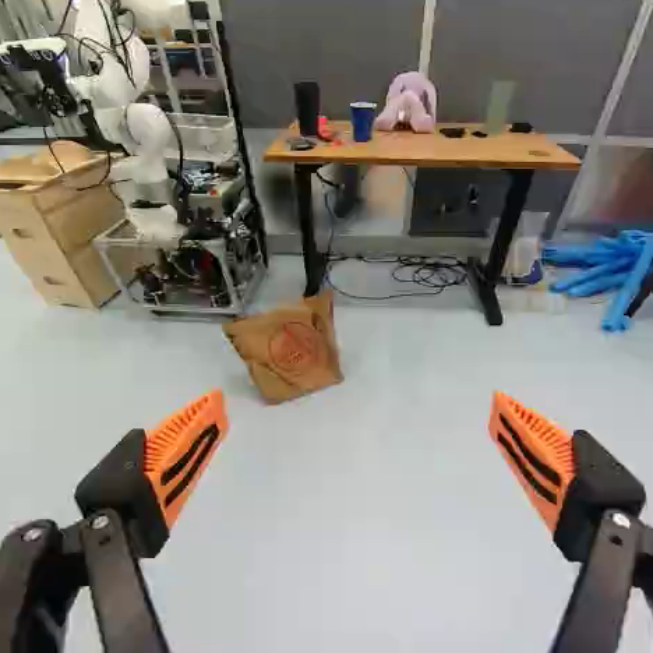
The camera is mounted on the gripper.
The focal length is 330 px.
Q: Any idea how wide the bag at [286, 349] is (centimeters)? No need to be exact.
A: 30 centimeters.
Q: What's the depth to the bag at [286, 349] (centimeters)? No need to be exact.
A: 114 centimeters.
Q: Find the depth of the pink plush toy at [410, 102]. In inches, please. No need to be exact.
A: 50 inches.
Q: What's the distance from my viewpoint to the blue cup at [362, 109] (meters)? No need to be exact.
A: 1.14 meters.
